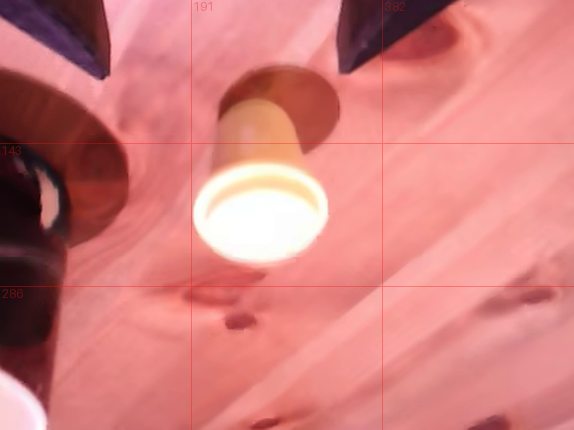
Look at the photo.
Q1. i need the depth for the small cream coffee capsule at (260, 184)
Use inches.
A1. approx. 5.8in

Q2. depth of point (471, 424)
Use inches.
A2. approx. 14.2in

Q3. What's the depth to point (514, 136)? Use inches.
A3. approx. 7.8in

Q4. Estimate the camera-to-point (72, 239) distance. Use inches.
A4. approx. 8.6in

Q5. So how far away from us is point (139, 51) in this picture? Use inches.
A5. approx. 6.4in

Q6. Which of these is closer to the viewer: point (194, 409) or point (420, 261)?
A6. point (420, 261)

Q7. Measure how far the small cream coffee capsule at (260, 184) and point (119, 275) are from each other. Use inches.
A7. approx. 4.4in

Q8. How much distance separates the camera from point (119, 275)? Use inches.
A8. approx. 9.3in

